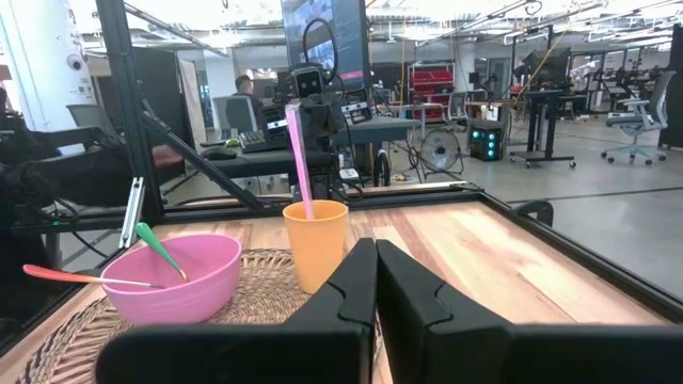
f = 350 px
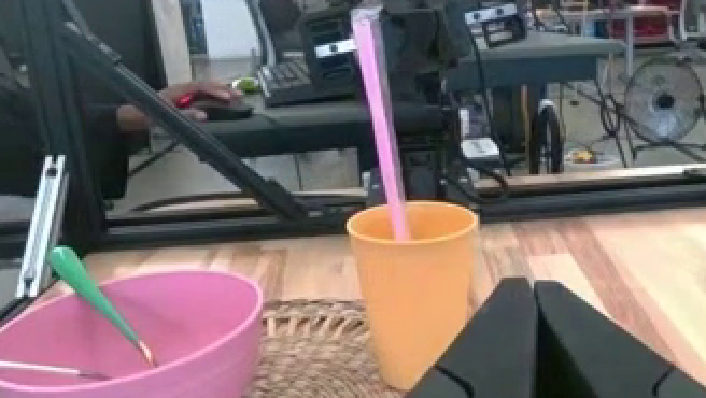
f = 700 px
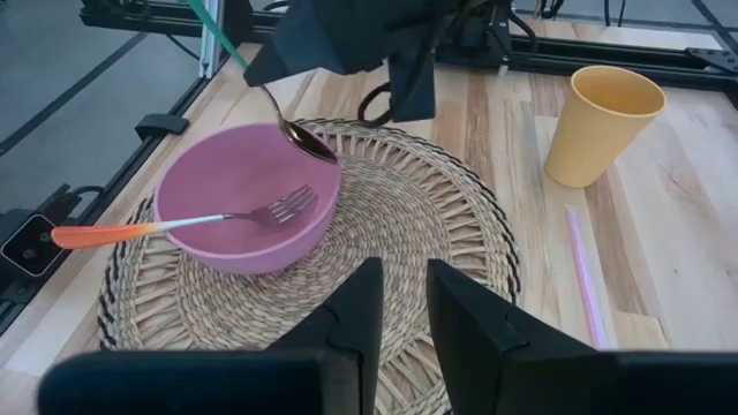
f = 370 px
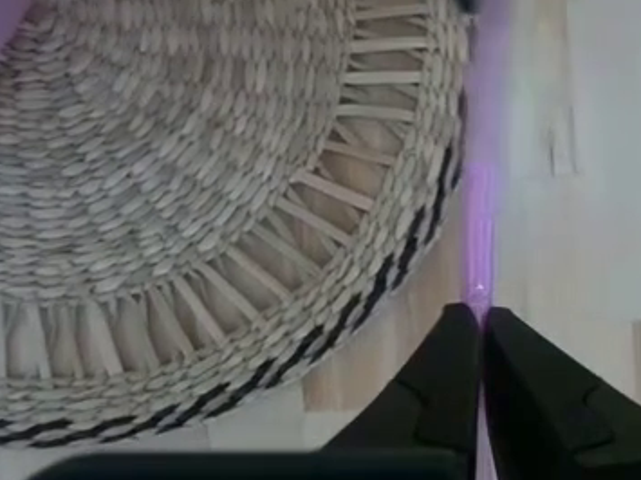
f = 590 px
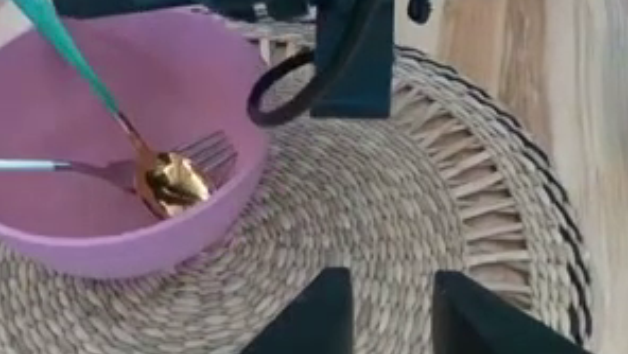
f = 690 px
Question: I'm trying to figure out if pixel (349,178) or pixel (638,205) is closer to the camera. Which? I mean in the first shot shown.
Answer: pixel (349,178)

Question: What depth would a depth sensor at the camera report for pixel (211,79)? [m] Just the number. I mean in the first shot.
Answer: 5.05

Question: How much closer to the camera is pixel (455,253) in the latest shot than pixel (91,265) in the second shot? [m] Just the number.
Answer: 0.40

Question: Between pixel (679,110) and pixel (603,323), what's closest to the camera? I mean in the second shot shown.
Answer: pixel (603,323)

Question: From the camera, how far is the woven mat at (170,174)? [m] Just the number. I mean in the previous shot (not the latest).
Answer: 0.26

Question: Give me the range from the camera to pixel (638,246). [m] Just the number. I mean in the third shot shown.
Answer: 0.36

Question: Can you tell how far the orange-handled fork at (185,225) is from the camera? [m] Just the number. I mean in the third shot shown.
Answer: 0.28

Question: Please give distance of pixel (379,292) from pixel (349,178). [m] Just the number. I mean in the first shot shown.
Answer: 0.73

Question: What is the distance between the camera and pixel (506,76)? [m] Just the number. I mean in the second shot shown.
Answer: 1.15

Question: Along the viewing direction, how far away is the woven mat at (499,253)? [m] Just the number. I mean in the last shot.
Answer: 0.35

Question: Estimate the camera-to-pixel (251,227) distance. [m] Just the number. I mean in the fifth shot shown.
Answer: 0.36

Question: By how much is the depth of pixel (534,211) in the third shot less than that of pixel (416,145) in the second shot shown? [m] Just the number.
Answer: 0.37

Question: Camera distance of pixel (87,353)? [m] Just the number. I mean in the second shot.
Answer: 0.46

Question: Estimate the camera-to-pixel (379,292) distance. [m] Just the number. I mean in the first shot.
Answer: 0.09

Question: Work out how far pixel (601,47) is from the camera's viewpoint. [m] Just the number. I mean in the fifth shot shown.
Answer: 0.46

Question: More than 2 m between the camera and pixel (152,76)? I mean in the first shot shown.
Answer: yes

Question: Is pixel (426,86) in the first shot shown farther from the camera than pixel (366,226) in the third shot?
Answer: yes

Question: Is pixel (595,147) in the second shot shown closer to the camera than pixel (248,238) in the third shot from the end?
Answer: no

